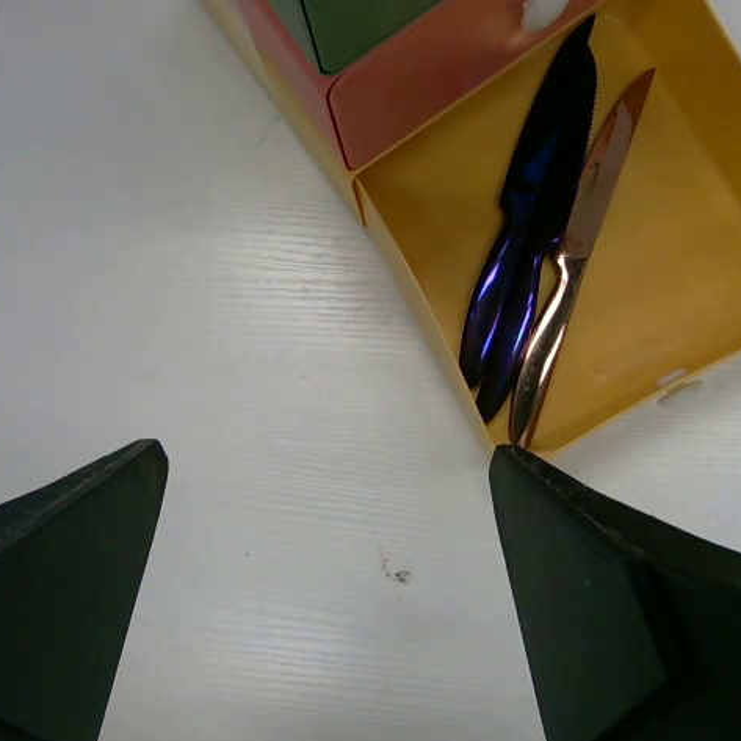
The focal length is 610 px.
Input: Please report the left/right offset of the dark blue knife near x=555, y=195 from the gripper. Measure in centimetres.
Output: For the dark blue knife near x=555, y=195: 11.5 cm right.
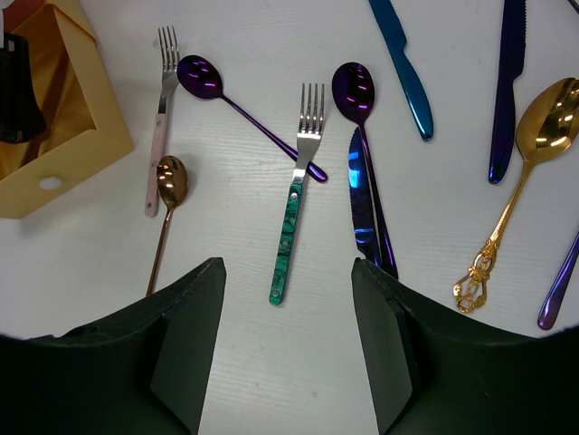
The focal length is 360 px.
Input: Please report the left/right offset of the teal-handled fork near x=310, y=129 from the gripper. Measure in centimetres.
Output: For the teal-handled fork near x=310, y=129: 2.2 cm right.
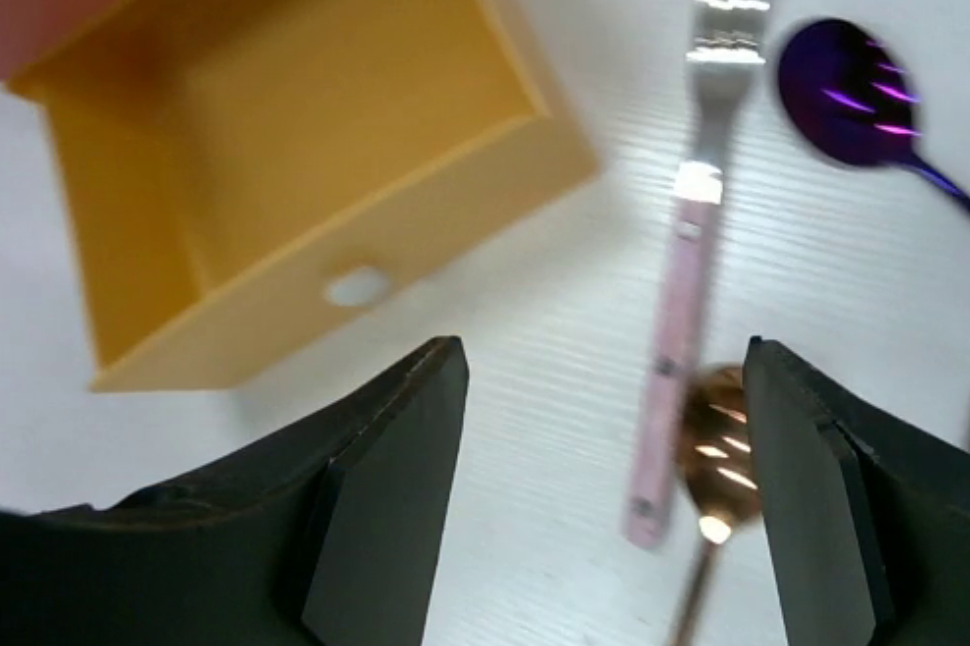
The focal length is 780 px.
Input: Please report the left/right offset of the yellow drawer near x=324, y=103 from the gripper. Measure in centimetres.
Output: For the yellow drawer near x=324, y=103: 12.0 cm left.
